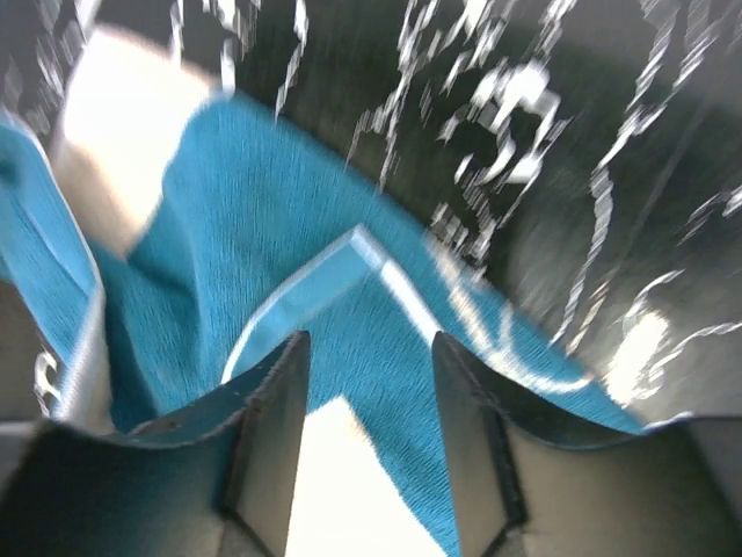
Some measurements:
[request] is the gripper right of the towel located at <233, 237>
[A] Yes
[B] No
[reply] A
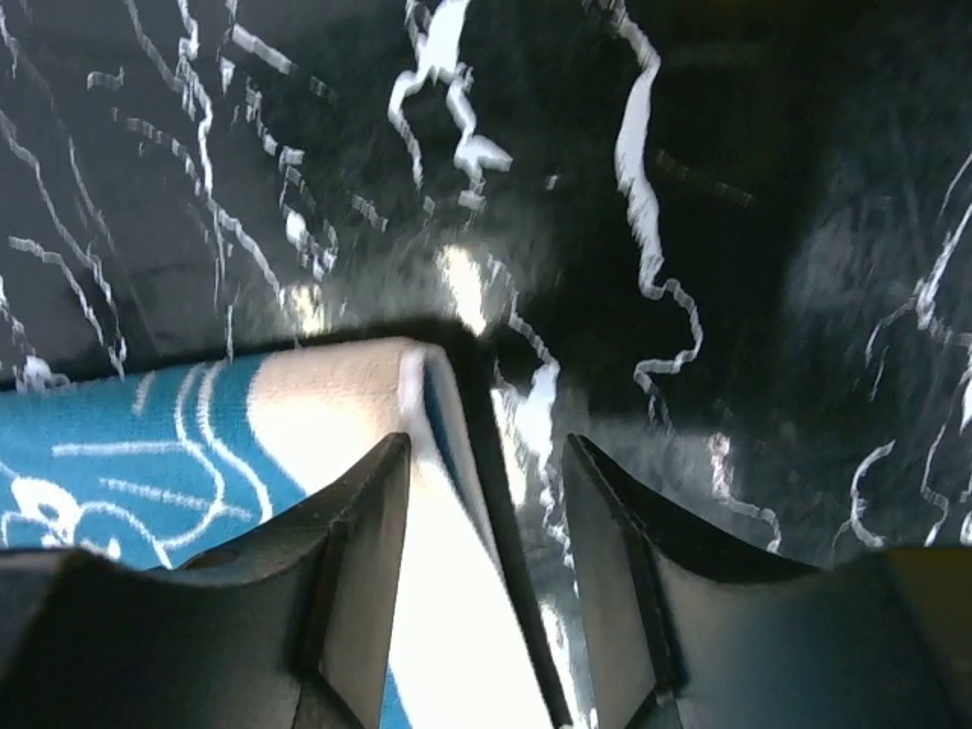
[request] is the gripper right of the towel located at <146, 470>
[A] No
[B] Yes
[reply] B
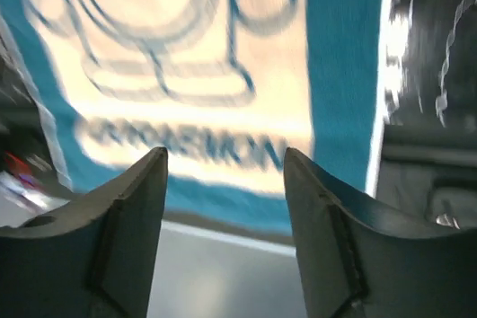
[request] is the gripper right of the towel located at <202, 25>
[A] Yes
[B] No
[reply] A
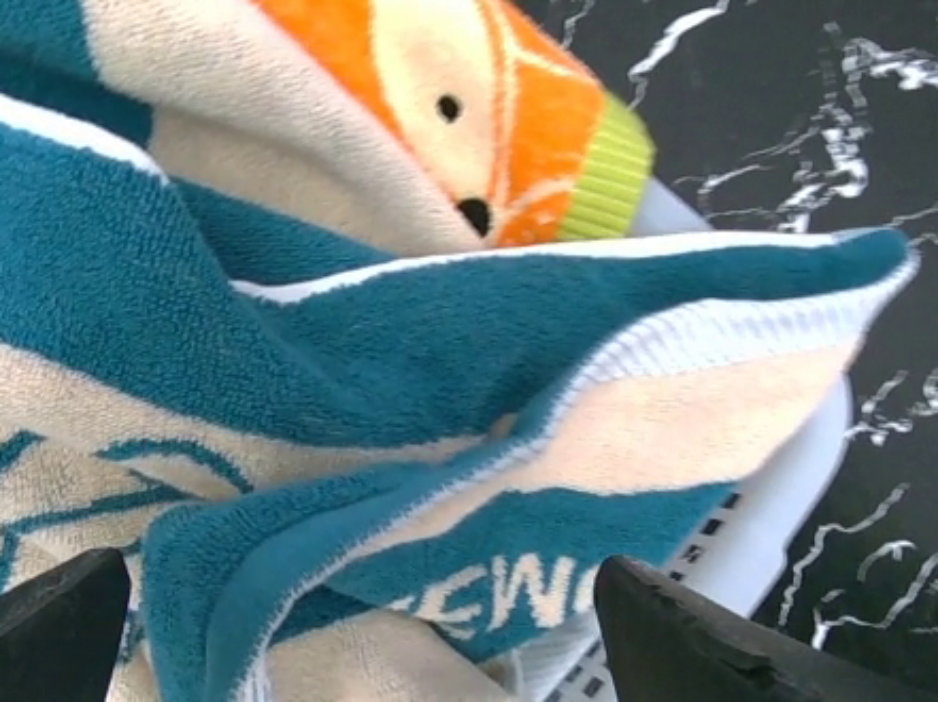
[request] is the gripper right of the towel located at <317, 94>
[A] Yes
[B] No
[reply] A
